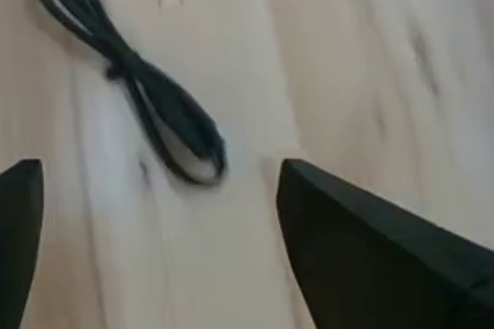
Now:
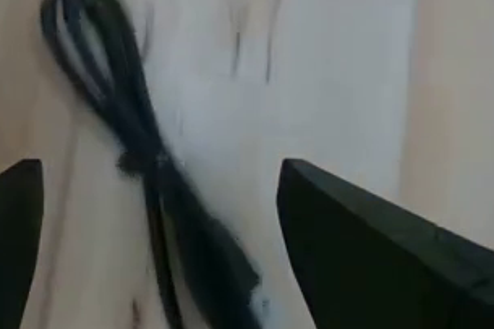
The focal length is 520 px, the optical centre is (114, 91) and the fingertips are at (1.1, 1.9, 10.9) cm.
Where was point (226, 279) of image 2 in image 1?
[197, 118]
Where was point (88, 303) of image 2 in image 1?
[111, 170]
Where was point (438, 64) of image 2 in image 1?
out of view
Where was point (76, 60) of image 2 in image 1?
[65, 12]
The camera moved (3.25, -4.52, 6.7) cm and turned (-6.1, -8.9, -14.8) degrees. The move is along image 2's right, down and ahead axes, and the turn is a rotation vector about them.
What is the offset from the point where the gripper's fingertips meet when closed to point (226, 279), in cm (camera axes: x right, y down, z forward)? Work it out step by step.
In image 1: (197, 118)
Lens distortion: small
Corrected for the turn = (197, 118) rotated by (6.1, 8.9, 14.8) degrees = (279, 95)
Parallax in y = 95 - 279 = -184 px
Pixels from centre = 95 - 91 = 4 px
Depth = (focal length * move down - pixels from centre * move ahead) / parallax = (520 * (-4.52) - 4 * 6.7) / (-184) = (-2350.4 - 26.8) / (-184) = -2377.2 / (-184) = 12.9 cm
Right of the camera = (x - centre x) * depth / focal length = (226 - 114) * 12.9 / 520 = 2.8 cm
Down from the camera = (y - centre y) * depth / focal length = (279 - 91) * 12.9 / 520 = 4.7 cm
From the fingertips = (right, down, depth) - fingertips = (2.8, 4.7, 12.9) - (1.1, 1.9, 10.9) = (1.7, 2.8, 2.0) cm
If I closed now, would that point be between the fingertips? no
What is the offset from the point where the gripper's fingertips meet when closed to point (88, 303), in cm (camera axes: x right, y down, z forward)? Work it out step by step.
In image 1: (111, 170)
Lens distortion: small
Corrected for the turn = (111, 170) rotated by (6.1, 8.9, 14.8) degrees = (178, 122)
Parallax in y = 122 - 303 = -181 px
Pixels from centre = 122 - 91 = 31 px
Depth = (focal length * move down - pixels from centre * move ahead) / parallax = (520 * (-4.52) - 31 * 6.7) / (-181) = (-2350.4 - 207.7) / (-181) = -2558.1 / (-181) = 14.1 cm
Right of the camera = (x - centre x) * depth / focal length = (88 - 114) * 14.1 / 520 = -0.7 cm
Down from the camera = (y - centre y) * depth / focal length = (303 - 91) * 14.1 / 520 = 5.7 cm
From the fingertips = (right, down, depth) - fingertips = (-0.7, 5.7, 14.1) - (1.1, 1.9, 10.9) = (-1.8, 3.8, 3.2) cm
If I closed now, would that point be between the fingertips? no
